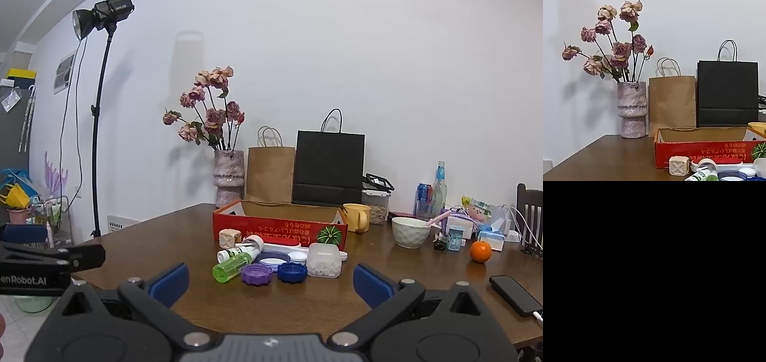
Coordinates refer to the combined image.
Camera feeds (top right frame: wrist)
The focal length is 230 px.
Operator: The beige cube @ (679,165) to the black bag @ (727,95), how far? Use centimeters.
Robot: 48.7 centimeters
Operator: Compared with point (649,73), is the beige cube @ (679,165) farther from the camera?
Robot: no
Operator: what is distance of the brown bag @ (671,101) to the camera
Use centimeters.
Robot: 98.5 centimeters
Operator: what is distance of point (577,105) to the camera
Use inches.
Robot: 44.0 inches
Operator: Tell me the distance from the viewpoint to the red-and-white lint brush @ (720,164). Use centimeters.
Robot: 51.7 centimeters
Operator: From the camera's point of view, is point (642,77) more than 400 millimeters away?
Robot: yes
